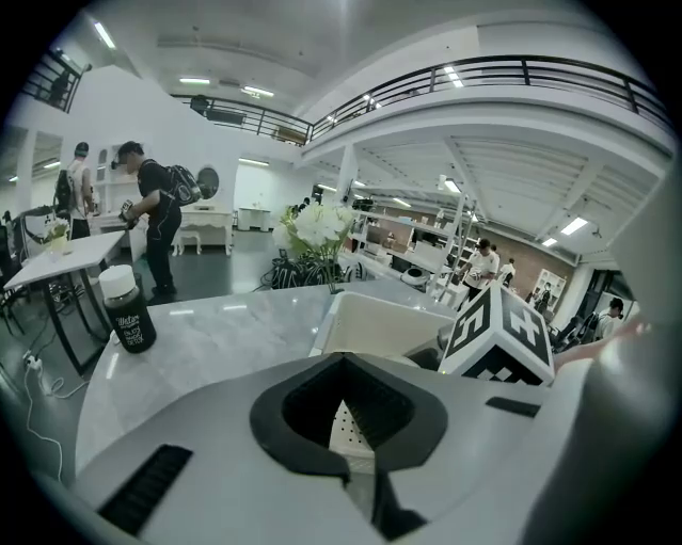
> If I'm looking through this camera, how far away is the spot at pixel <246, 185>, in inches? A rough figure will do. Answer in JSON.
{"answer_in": 157}
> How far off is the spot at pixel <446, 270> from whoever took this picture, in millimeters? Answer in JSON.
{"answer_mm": 1839}
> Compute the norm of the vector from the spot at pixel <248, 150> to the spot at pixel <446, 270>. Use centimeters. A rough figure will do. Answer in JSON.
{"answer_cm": 502}
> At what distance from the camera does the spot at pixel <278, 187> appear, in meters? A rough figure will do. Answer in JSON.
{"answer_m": 4.58}
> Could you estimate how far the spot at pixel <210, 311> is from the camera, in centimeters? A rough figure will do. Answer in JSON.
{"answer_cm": 34}
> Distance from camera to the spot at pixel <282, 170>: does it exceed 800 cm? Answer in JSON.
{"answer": false}
